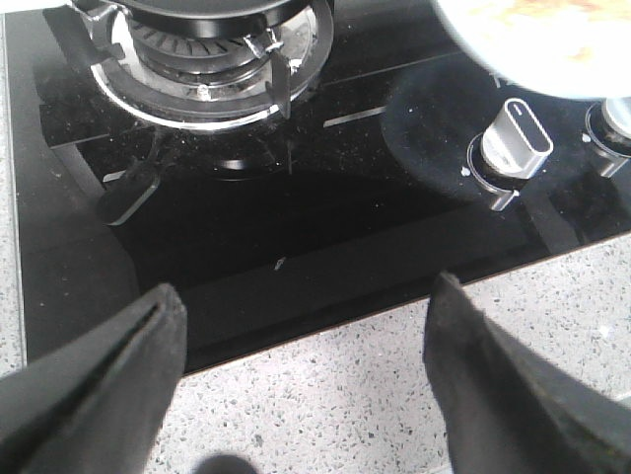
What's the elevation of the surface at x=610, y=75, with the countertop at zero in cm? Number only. 7.7
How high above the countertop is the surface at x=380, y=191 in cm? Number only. 0.0
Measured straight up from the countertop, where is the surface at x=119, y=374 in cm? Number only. 19.2
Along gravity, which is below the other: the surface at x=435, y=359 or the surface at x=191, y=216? surface at x=191, y=216
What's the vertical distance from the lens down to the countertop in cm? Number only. 27.4
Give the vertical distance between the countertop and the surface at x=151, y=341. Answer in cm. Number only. 18.2
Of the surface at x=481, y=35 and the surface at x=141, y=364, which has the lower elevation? surface at x=481, y=35
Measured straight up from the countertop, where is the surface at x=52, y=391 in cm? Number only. 20.2
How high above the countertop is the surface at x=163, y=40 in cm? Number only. 4.2
